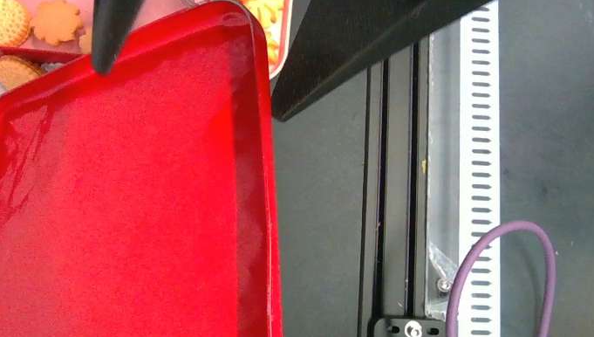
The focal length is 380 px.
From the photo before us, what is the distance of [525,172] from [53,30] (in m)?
0.456

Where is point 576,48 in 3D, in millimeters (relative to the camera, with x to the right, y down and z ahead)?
(278, -120, 394)

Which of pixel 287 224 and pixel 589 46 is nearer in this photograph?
pixel 287 224

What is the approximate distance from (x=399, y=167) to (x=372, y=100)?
67 millimetres

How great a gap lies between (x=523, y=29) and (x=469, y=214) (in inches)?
7.66

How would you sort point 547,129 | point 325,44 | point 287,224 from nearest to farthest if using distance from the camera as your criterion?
point 325,44, point 287,224, point 547,129

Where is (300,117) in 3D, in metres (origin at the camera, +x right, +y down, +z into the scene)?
(0.003, -0.048, 0.357)

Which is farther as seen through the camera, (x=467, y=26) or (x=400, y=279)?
(x=467, y=26)

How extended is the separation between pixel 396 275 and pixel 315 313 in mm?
81

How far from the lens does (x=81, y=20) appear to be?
33.1 centimetres

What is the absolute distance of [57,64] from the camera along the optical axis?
31.6 centimetres

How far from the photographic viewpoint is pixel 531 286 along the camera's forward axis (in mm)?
361

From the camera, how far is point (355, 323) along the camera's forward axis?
0.342 metres

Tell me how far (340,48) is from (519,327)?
351 mm

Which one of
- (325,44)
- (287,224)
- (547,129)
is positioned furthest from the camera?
(547,129)

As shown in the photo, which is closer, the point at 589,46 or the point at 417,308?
the point at 417,308

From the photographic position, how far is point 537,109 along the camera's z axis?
1.252 ft

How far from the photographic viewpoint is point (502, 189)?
36.8cm

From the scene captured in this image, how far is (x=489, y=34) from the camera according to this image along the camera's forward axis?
15.11 inches

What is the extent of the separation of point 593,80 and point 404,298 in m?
0.288

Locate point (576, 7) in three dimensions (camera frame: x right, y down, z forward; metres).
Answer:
(0.283, -0.163, 0.399)

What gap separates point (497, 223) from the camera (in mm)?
363

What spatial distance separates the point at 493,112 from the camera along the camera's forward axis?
1.231ft
